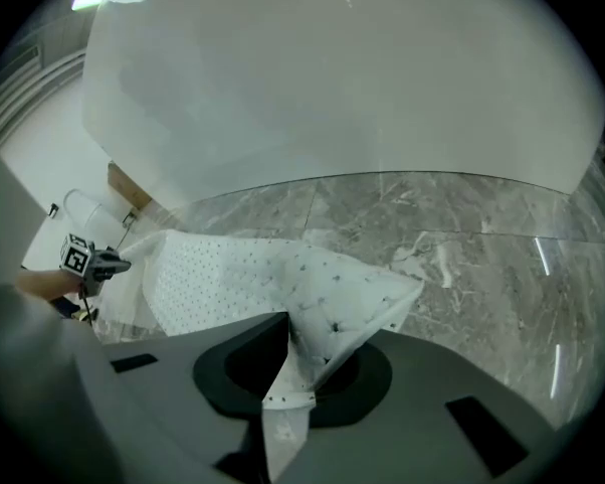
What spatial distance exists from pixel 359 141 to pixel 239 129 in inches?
7.58

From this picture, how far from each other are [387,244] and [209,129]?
33.9 cm

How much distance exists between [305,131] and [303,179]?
0.092 meters

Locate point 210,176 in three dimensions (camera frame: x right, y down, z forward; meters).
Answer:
(-0.226, -0.162, 0.319)

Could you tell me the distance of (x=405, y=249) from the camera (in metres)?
0.145

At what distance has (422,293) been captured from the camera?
11.6 centimetres

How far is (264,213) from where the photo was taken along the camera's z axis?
0.258 meters

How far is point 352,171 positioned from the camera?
0.234 meters

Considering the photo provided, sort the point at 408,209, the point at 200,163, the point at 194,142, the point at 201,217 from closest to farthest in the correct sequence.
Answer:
the point at 408,209
the point at 194,142
the point at 200,163
the point at 201,217

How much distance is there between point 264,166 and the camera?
0.269 meters

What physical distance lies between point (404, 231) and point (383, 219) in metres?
0.029

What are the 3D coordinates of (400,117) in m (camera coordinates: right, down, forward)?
(0.126, -0.158, 0.142)

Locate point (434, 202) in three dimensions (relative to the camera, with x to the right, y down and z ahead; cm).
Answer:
(17.3, -5.1, 16.0)

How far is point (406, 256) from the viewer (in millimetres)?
140

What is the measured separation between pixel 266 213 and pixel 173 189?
42.5 cm

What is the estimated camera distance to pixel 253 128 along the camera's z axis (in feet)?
0.668

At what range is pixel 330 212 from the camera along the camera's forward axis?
0.208 metres

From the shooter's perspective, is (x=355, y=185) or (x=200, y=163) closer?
(x=355, y=185)

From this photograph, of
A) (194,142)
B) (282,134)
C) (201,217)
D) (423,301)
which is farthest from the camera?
(201,217)

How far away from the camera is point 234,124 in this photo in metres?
0.200

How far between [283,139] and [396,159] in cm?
17.7

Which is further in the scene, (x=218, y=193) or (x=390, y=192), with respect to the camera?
(x=218, y=193)

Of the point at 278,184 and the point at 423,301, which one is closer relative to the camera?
the point at 423,301
